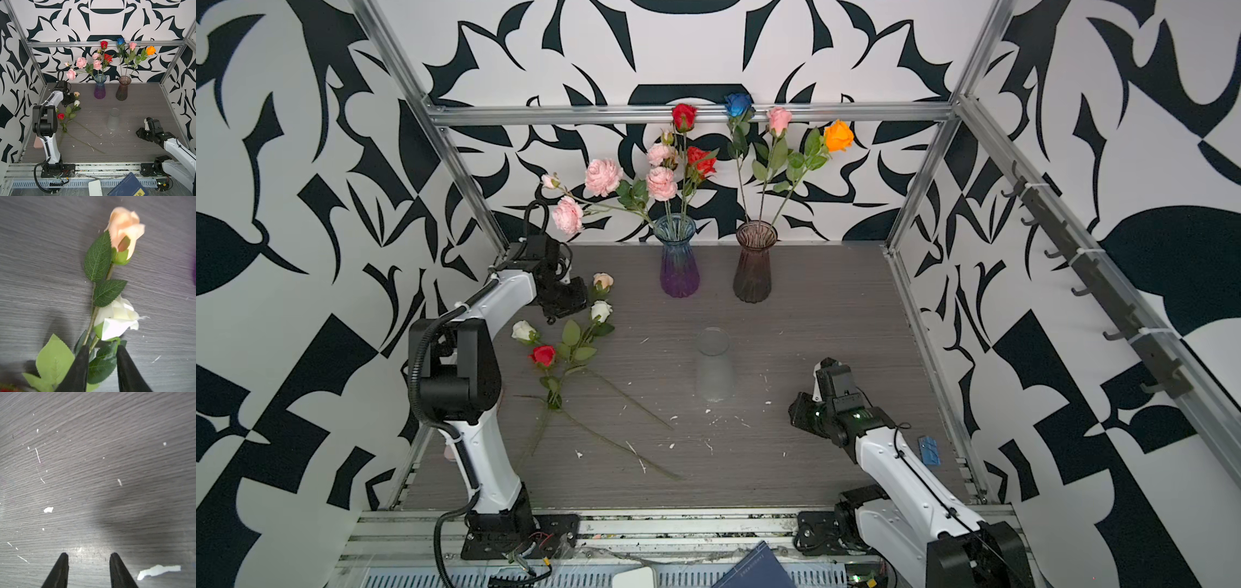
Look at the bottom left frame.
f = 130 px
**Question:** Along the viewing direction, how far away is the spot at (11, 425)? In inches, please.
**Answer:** 5.9

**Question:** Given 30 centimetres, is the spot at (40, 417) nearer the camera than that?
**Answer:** yes

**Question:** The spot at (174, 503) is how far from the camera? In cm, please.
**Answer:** 10.1

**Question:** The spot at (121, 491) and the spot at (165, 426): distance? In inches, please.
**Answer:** 2.2

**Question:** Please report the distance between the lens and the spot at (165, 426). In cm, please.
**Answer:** 9.8

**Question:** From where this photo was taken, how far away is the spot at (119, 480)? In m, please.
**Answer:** 0.114

